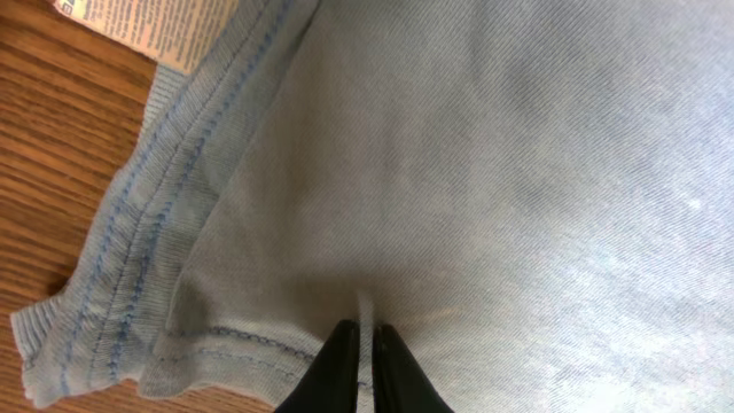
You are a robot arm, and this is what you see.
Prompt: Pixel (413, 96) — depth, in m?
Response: 0.082m

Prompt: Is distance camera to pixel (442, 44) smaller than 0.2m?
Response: Yes

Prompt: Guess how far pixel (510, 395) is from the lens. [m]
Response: 0.110m

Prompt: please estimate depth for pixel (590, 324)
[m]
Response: 0.099m

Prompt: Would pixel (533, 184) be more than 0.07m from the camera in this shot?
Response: Yes

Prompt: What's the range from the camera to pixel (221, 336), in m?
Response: 0.106m

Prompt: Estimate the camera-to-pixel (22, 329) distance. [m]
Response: 0.108m

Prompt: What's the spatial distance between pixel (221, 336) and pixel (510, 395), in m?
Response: 0.086m

